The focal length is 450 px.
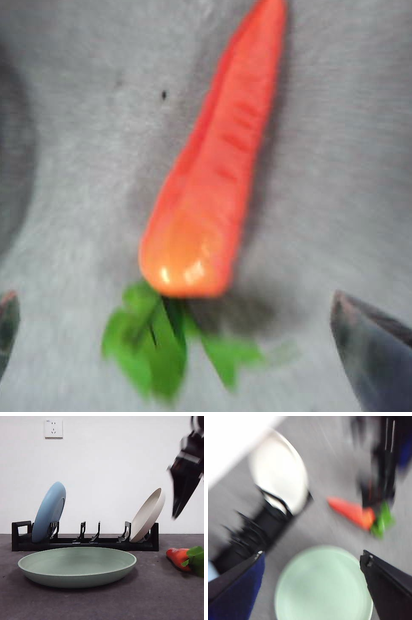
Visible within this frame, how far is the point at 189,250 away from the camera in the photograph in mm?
184

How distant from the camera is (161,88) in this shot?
22.4 cm

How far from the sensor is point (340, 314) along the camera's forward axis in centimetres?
13.0

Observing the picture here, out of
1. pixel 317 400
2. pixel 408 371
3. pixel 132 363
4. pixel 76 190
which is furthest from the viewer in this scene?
pixel 76 190

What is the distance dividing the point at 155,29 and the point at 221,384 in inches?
6.96

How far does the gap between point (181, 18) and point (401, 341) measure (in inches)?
7.10

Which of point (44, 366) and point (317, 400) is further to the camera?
point (44, 366)

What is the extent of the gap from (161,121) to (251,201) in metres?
0.059

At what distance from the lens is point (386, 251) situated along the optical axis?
0.673 feet

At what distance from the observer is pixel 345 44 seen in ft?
0.693

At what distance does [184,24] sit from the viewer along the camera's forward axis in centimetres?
22.3

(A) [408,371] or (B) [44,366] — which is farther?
(B) [44,366]

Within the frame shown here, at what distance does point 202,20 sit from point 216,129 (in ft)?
0.211

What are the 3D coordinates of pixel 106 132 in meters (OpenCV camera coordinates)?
(-0.051, -0.038, 0.227)

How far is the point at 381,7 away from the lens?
20.9 cm

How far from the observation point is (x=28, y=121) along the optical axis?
234mm

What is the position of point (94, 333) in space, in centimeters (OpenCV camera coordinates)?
(-5.7, 6.5, 22.5)

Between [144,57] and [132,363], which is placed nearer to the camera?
[132,363]

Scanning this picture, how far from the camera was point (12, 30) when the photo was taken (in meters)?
0.237

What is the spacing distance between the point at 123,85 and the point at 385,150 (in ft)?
0.420

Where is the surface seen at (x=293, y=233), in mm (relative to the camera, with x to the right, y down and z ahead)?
(41, 13, 212)

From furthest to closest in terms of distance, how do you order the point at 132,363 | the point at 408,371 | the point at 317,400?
the point at 317,400, the point at 132,363, the point at 408,371

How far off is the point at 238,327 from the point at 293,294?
30 mm
